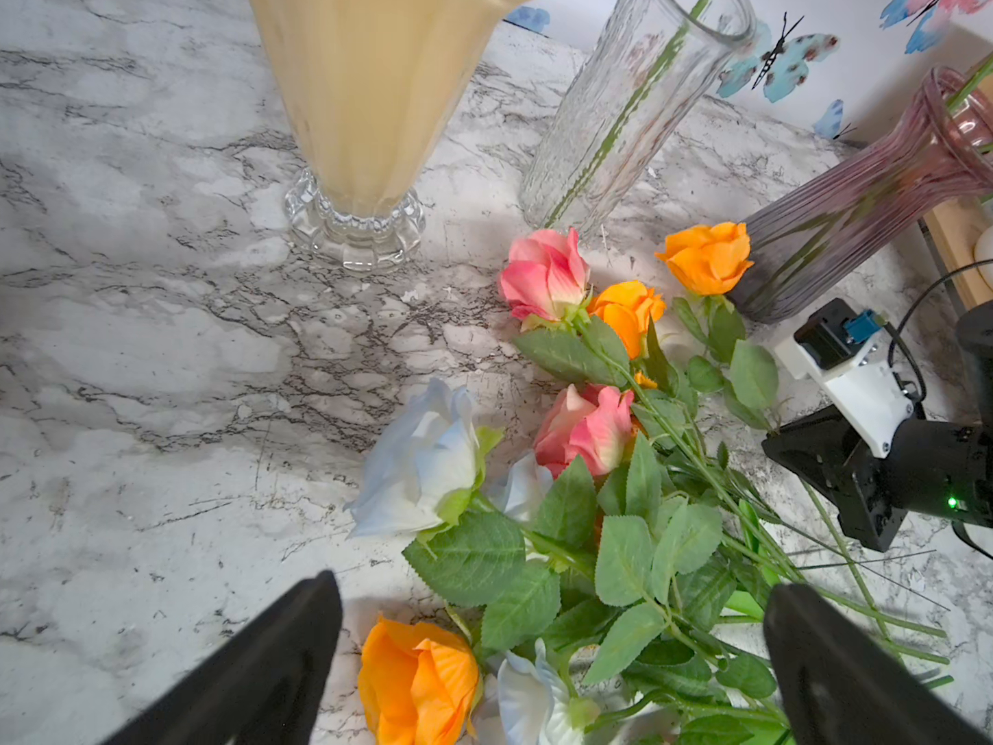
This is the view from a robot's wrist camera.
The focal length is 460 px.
Input: To shift the view from the pale blue-white rose at column 419, row 466 toward the purple vase, should the camera pan right or left?
Output: right
Input: If the robot collected items in top-down order as shown in the photo, which of the purple vase or the pale blue-white rose at column 419, row 466 would be collected later?
Output: the pale blue-white rose
Input: Cutting a strip off one side of this photo to lose the pale blue-white rose at column 419, row 466 but keep the purple vase, which side should I cut, right or left?
Output: left
Input: In a depth map coloured red for near and blue for far, would the purple vase be bluer than the orange rose at column 419, row 680?
Output: yes
Input: If the orange rose at column 419, row 680 is pushed straight away from the pink rose at column 588, row 421, which way does the orange rose at column 419, row 680 slide in the image, left or right?
Output: left
